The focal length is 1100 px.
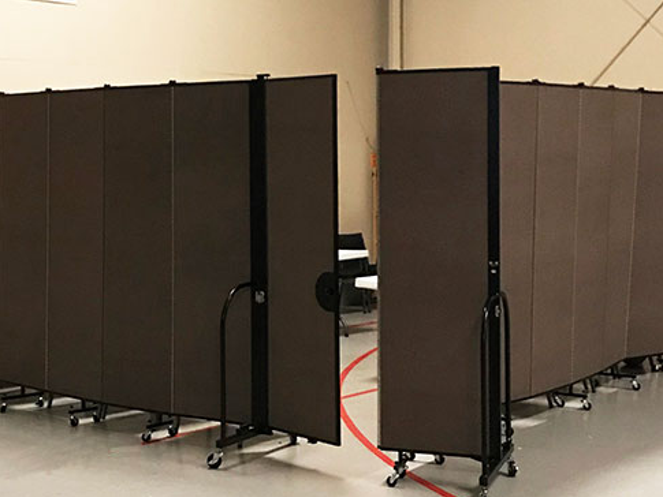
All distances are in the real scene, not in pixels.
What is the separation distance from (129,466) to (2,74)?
448 cm

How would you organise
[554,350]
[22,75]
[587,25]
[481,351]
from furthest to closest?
[587,25] → [22,75] → [554,350] → [481,351]

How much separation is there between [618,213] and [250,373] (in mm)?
2886

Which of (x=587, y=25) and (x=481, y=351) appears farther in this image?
(x=587, y=25)

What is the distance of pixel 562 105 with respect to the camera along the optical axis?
6705 mm

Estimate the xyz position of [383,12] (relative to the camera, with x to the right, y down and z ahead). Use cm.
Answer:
(62, -280, 1309)

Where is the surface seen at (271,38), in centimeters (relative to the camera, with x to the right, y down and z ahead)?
(-63, -221, 1164)

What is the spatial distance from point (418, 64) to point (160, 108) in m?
7.00

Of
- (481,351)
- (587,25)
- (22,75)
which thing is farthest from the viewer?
(587,25)

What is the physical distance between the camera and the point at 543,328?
6683mm

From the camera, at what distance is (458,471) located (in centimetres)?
576

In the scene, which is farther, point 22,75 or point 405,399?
point 22,75

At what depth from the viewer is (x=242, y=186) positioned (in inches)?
243

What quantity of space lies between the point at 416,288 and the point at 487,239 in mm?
439

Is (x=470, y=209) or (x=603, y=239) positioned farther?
(x=603, y=239)

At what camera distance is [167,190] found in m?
6.50

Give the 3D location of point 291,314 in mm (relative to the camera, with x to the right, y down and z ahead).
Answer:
(-213, 358, 5967)

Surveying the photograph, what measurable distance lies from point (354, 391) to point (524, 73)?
536 cm

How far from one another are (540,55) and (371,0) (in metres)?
2.18

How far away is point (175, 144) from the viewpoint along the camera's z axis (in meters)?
6.45

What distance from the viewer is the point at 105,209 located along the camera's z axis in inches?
268

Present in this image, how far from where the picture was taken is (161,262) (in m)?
6.53

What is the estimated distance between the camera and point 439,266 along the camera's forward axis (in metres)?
5.43
